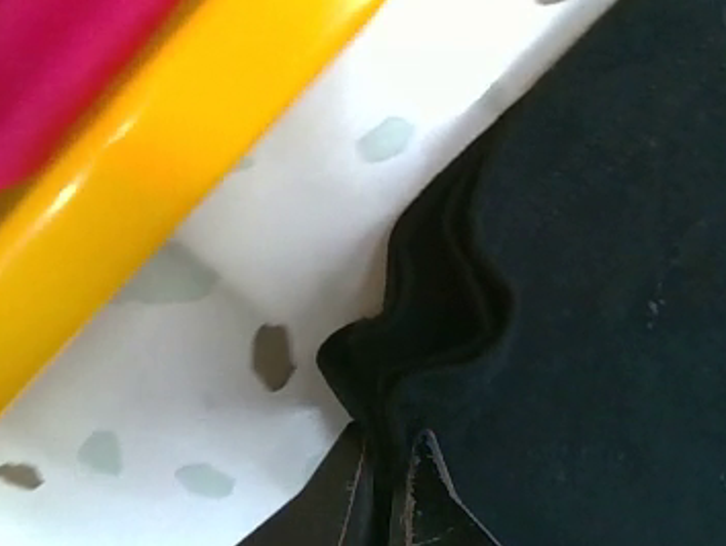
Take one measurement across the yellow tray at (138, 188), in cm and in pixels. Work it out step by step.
Physical size ≈ 1.3 cm
Endpoints: (75, 128), (177, 224)
Size in the image = √((177 - 75)² + (224 - 128)²) = 140 px
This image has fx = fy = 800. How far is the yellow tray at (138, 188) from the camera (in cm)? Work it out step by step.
Distance from the camera = focal length · physical size / size in the image = 800 · 1.3 / 140 = 7.4 cm
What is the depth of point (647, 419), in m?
0.177
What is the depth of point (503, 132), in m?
0.147
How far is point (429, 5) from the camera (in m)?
0.136
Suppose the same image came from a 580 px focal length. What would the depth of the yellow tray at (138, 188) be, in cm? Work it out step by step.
Distance from the camera = focal length · physical size / size in the image = 580 · 1.3 / 140 = 5.4 cm
